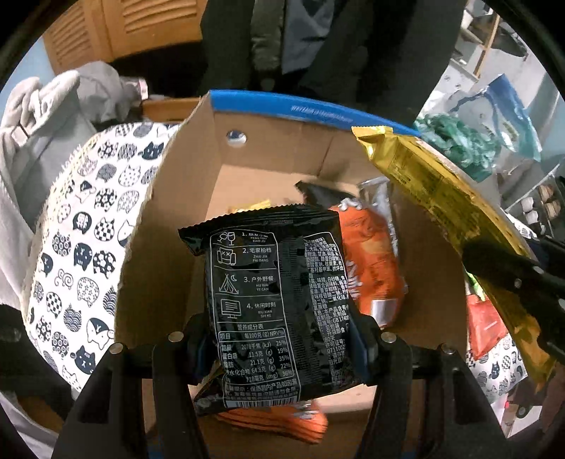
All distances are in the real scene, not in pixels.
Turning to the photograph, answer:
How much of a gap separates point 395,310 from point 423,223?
8.9 cm

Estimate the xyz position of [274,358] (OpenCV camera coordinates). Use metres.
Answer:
(-0.003, 0.047, 0.076)

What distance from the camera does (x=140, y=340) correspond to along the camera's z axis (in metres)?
0.103

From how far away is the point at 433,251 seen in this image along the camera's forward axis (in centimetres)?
15.8

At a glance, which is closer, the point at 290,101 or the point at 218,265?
the point at 218,265

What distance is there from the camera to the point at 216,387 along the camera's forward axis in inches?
2.76

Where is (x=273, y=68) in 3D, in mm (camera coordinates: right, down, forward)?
(-18, -374, 371)

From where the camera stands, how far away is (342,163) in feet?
0.784

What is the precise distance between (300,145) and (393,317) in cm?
19.4

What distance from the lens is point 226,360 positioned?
7.2 cm

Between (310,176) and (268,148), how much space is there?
0.068 metres

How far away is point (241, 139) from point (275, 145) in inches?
1.55

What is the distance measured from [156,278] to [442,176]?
0.191 meters

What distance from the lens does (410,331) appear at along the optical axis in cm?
16.7

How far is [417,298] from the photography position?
170 millimetres

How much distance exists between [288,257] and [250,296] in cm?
2.5

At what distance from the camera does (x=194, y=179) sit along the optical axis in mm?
183

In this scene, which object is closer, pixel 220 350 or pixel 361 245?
pixel 220 350

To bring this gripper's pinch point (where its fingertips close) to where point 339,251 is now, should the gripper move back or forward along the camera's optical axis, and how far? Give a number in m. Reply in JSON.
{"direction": "back", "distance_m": 0.022}

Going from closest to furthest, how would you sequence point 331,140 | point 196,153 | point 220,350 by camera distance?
1. point 220,350
2. point 196,153
3. point 331,140

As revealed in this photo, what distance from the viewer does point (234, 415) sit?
9.8cm

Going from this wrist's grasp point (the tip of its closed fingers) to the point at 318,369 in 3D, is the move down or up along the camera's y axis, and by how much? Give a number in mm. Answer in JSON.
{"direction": "down", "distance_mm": 19}

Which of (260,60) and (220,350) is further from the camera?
(260,60)

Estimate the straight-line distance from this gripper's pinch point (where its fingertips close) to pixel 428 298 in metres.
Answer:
0.134

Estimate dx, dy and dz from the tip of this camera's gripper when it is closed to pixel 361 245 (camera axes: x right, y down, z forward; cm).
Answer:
(6.1, -2.9, 2.5)

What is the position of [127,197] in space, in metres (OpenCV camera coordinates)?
(-0.209, -0.054, 0.237)

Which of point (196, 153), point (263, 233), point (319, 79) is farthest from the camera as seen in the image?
point (319, 79)
